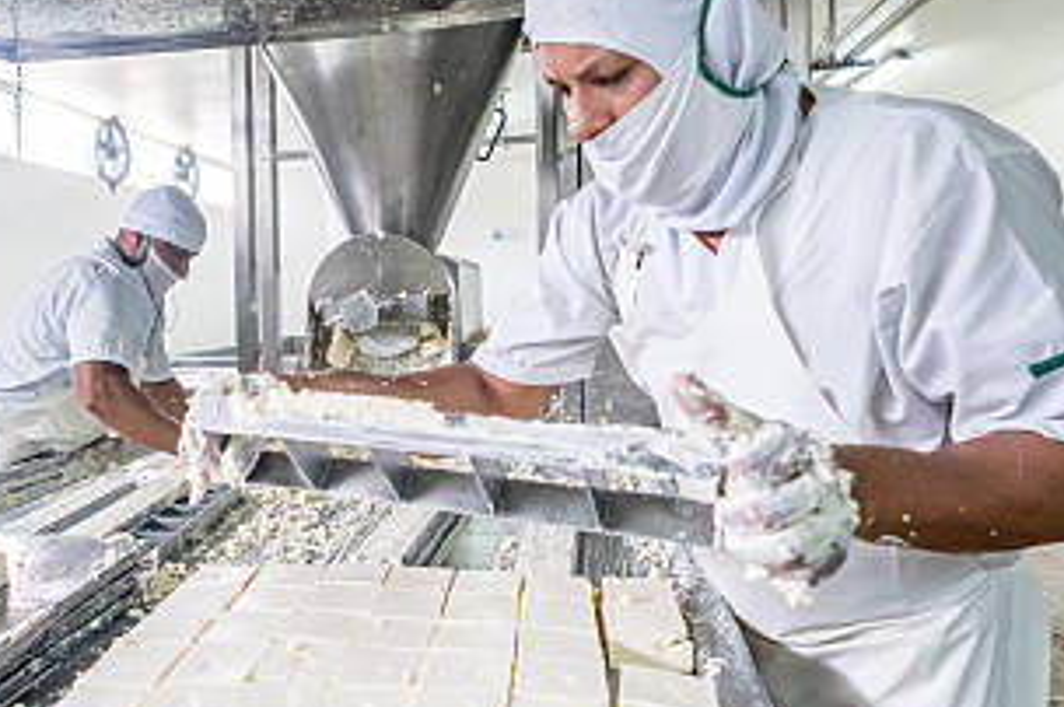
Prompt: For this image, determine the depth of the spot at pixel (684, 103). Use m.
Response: It's 0.903 m away.

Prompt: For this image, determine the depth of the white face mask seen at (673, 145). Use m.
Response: It's 0.921 m away.

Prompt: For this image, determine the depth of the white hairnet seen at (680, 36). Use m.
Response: It's 0.896 m away.

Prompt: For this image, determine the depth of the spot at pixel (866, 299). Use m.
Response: It's 0.911 m away.

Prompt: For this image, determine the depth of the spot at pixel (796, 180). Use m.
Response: It's 0.961 m away.

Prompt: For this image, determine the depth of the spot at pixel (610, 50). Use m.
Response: It's 0.904 m away.

